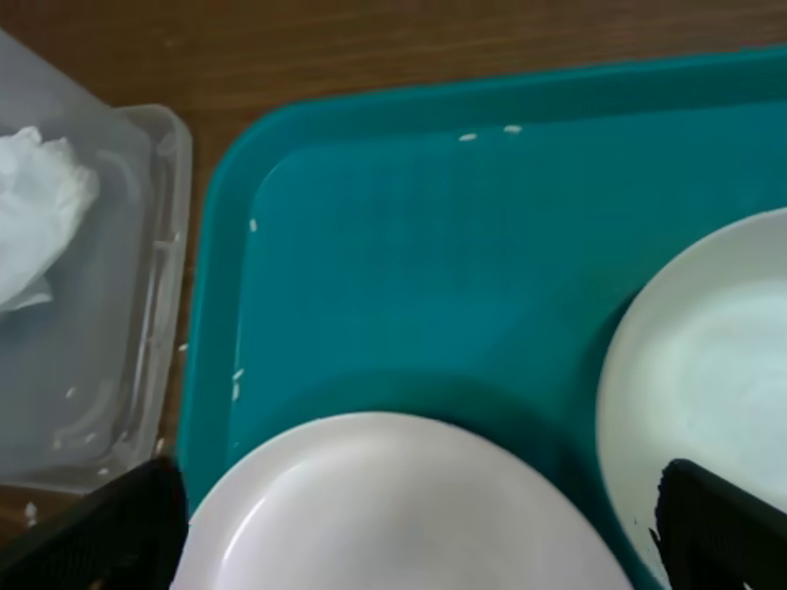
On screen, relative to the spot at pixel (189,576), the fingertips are higher.
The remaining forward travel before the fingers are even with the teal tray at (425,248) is 5.4 in.
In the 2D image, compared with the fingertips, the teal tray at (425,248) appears higher.
